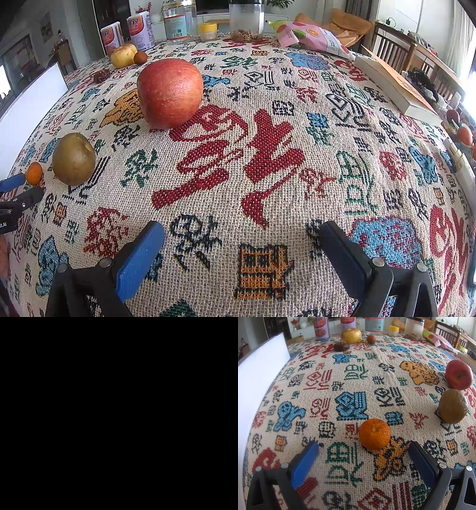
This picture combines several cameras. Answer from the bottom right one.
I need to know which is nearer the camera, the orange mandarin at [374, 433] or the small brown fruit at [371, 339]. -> The orange mandarin
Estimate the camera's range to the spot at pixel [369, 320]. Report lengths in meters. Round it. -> 0.32 m
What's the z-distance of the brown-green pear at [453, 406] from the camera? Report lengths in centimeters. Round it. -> 9 cm
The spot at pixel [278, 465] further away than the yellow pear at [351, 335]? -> No
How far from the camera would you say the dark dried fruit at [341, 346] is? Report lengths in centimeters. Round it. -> 25 cm
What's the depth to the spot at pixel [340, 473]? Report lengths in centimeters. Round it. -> 10 cm
